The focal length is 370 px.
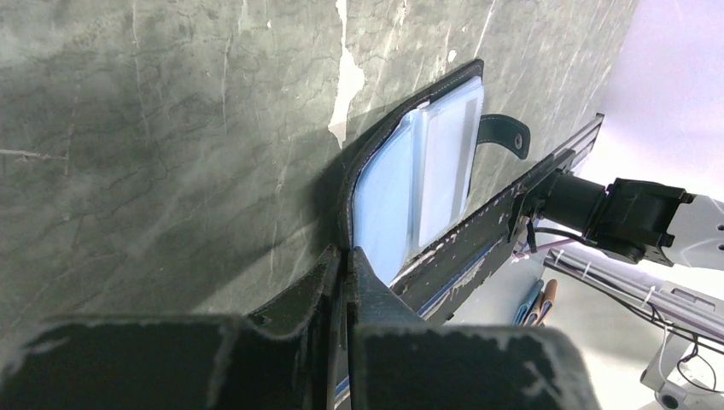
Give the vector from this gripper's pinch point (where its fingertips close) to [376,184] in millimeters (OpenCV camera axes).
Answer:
(13, -27, 16)

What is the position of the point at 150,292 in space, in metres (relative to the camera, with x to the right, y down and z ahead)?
(-0.068, 0.028, 0.118)

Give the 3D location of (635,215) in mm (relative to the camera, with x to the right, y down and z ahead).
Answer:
(291, 9, 386)

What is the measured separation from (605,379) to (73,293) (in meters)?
1.140

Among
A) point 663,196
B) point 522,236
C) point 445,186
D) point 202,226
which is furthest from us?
point 522,236

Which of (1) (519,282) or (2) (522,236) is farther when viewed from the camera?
(1) (519,282)

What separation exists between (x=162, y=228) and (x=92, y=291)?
2.5cm

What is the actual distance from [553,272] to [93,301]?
0.893 metres

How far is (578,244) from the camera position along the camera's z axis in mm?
739

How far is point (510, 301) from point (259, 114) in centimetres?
64.1

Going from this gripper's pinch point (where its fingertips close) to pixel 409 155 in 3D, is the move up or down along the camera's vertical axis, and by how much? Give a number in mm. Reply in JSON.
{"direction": "up", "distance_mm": 43}

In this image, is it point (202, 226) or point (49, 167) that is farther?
point (202, 226)

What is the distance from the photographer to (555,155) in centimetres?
47.8

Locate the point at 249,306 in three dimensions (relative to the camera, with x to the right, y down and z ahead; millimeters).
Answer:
(-47, 42, 155)

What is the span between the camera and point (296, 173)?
147mm

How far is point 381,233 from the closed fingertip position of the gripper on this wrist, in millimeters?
37

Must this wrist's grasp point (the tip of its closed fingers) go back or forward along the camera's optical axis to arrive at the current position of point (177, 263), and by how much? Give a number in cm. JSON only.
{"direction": "back", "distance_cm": 2.8}

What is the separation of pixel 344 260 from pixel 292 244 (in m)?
0.041

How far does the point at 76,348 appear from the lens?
0.032 m

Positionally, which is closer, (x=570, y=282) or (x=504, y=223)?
(x=504, y=223)

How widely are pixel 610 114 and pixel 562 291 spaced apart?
479mm

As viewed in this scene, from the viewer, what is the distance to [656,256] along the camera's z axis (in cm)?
37.4

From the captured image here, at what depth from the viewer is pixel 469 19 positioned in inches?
7.81

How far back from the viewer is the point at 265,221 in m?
0.143

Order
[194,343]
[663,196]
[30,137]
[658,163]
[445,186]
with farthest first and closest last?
[658,163] > [663,196] > [445,186] > [30,137] > [194,343]

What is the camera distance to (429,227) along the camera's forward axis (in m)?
0.228

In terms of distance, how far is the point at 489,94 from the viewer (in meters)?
0.254
